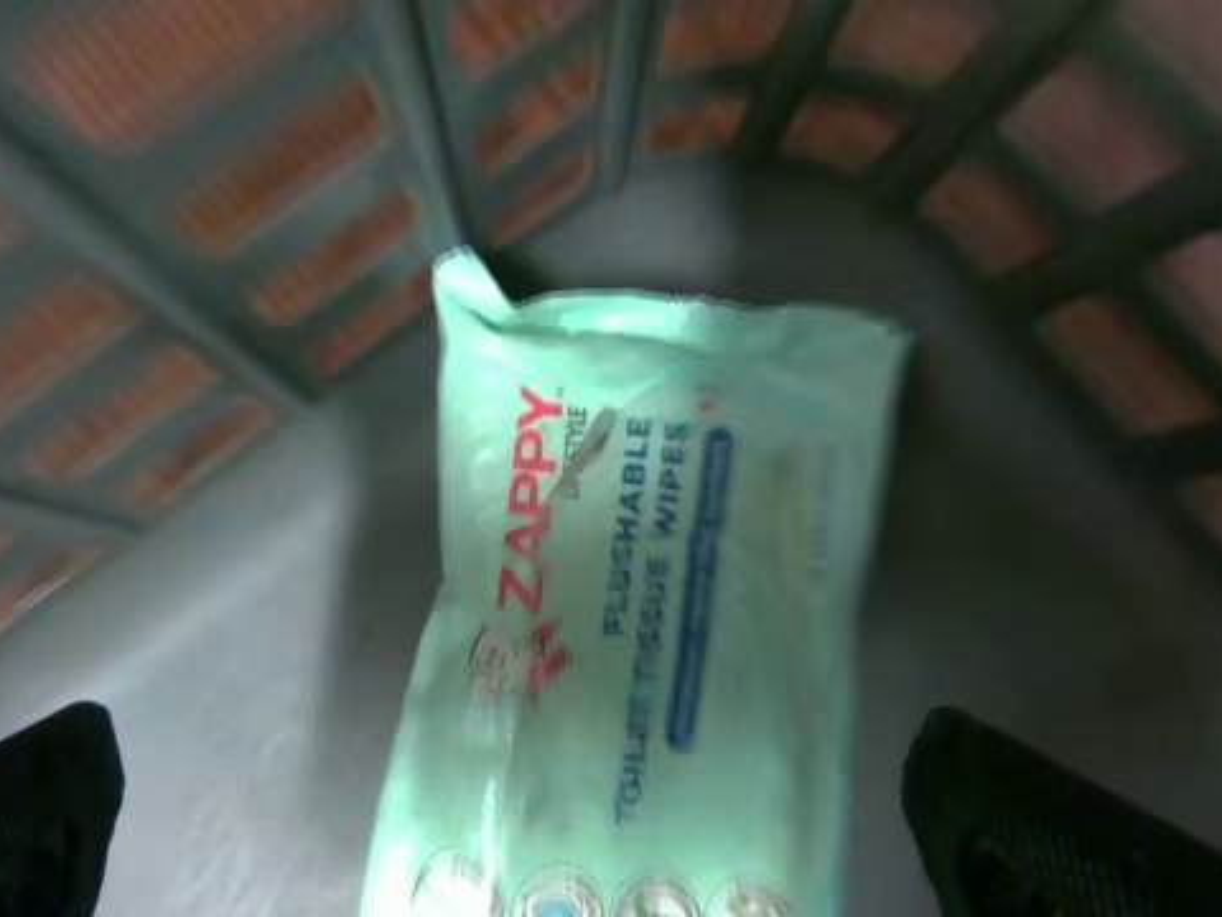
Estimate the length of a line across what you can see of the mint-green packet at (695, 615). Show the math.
Actual size ≈ 7.0 cm
Edge pixels: (444, 586), (851, 633)
Size in pixels = sqrt((851 - 444)^2 + (633 - 586)^2) = 410 px
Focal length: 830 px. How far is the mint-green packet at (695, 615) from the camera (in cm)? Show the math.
Depth = focal length * actual size / size in pixels = 830 * 7.0 / 410 = 14.2 cm
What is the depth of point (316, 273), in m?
0.11
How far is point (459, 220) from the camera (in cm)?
12.6
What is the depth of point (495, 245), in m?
0.14
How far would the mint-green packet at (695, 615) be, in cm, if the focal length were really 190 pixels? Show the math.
Depth = focal length * actual size / size in pixels = 190 * 7.0 / 410 = 3.2 cm
